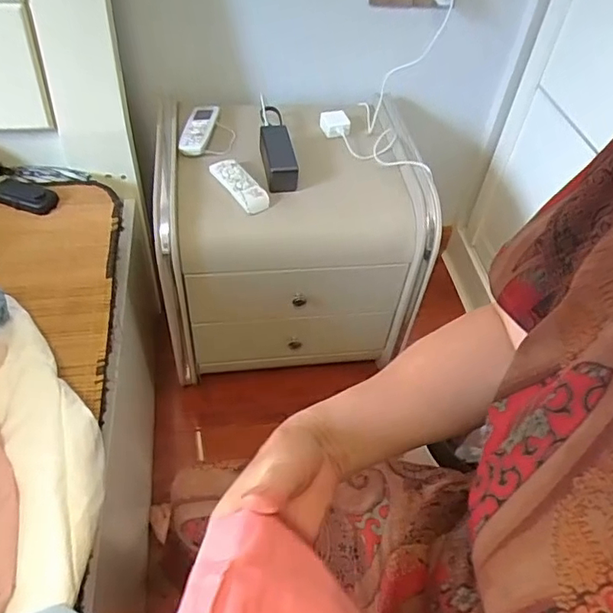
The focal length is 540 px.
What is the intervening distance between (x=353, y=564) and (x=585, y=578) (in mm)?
293

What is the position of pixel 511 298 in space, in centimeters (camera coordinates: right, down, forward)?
(13.7, -0.5, 36.2)

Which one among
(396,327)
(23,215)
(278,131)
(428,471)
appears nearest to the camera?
(428,471)

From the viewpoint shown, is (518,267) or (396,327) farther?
(396,327)

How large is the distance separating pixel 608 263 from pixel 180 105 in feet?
3.499

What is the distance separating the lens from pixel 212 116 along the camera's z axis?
105.7 centimetres

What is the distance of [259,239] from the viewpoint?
2.999 feet

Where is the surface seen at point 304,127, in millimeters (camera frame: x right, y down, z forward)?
(-4, -375, 1130)

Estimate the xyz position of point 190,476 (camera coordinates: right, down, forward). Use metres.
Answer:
(-0.125, 0.184, 0.586)

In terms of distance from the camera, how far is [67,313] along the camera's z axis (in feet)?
2.573

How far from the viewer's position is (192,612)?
10.69 inches

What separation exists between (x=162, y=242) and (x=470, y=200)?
2.560ft

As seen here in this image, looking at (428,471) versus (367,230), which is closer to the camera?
(428,471)

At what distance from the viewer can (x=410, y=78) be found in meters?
1.082

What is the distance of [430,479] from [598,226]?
322 mm

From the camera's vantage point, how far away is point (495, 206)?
1.347 metres

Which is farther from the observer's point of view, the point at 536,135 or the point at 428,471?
the point at 536,135

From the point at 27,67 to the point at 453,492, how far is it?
96.1 cm

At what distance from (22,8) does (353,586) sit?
3.103 feet

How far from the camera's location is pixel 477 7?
3.492 ft

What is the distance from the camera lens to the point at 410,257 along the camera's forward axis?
962 mm

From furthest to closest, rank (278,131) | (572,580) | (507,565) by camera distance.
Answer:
(278,131) > (507,565) > (572,580)

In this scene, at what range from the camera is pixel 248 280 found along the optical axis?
94.8 cm
